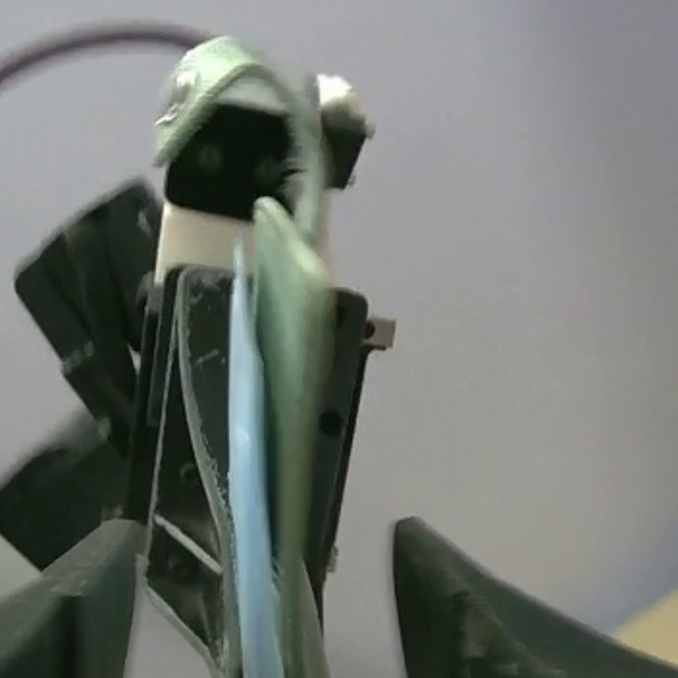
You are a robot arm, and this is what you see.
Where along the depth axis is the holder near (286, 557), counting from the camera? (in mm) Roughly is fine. 146 mm, roughly.
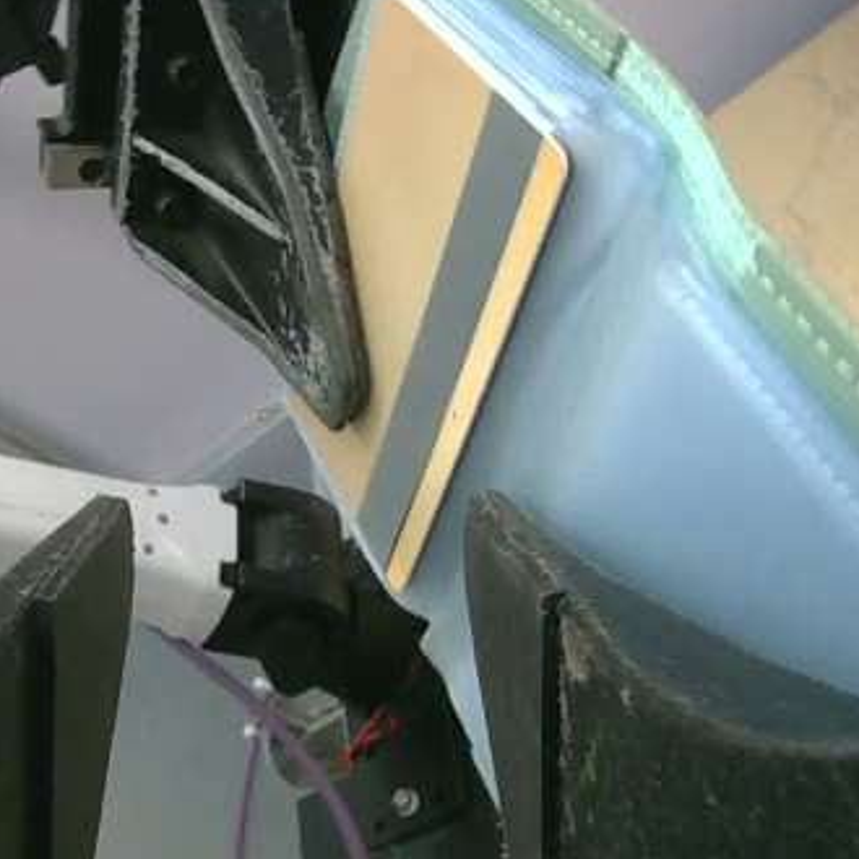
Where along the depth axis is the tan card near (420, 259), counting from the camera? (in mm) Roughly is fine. 159 mm, roughly.
